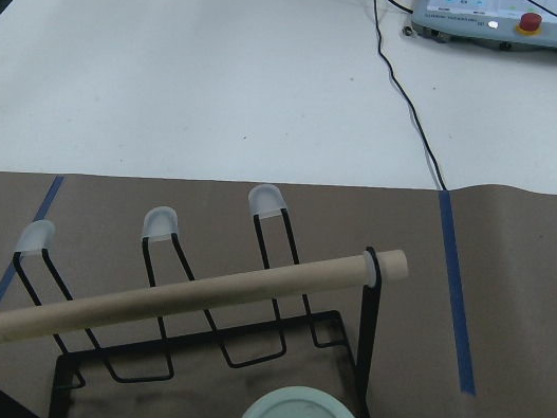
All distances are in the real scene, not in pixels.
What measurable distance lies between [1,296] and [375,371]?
1.093 ft

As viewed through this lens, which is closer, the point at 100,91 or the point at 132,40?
the point at 100,91

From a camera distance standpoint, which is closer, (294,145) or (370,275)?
(370,275)

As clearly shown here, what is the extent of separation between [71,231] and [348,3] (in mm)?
678

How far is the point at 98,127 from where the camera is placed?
742 mm

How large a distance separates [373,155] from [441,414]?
1.256ft

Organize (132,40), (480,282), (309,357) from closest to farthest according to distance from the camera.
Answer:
1. (309,357)
2. (480,282)
3. (132,40)

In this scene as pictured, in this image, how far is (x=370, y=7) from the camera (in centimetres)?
89.9

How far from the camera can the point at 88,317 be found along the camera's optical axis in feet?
0.720

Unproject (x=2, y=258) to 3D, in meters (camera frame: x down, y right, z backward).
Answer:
(0.048, -0.265, -0.463)

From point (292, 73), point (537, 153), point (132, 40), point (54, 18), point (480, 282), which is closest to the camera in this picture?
point (480, 282)

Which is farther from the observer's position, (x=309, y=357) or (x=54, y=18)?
(x=54, y=18)

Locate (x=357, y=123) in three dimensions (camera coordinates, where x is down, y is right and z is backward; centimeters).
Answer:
(-12.2, 11.3, -70.7)

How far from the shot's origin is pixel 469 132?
67.9cm

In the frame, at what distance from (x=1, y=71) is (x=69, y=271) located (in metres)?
0.589

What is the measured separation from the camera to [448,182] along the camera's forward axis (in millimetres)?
625

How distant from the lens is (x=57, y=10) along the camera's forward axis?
986 millimetres

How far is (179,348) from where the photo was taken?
390mm

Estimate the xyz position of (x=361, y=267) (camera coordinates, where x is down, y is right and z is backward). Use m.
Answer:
(0.027, 0.038, -0.225)

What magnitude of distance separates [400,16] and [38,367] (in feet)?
2.575

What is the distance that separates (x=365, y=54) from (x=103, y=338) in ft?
2.020

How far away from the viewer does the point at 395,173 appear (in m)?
0.641

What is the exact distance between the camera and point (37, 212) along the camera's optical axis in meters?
0.499
